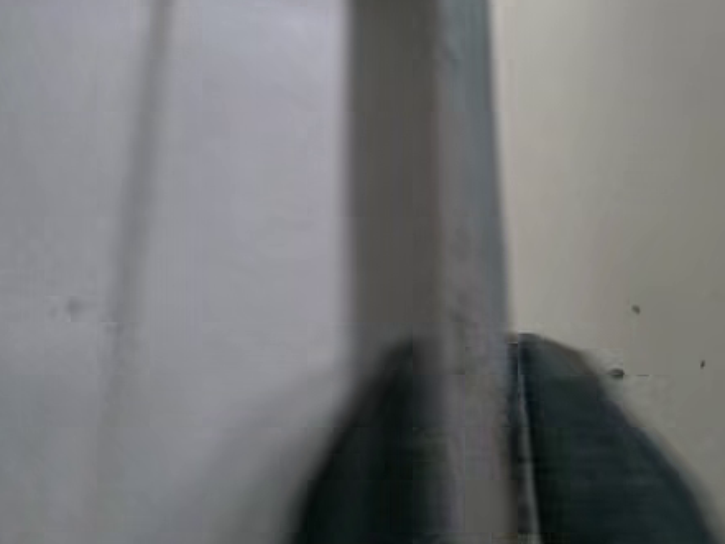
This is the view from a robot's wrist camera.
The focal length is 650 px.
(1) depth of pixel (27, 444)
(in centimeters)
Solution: 9.9
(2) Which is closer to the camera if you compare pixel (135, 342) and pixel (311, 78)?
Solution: pixel (135, 342)
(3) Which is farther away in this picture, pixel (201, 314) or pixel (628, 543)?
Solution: pixel (201, 314)
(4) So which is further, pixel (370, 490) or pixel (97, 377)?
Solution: pixel (97, 377)
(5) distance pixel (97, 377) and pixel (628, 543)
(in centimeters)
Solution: 8.2
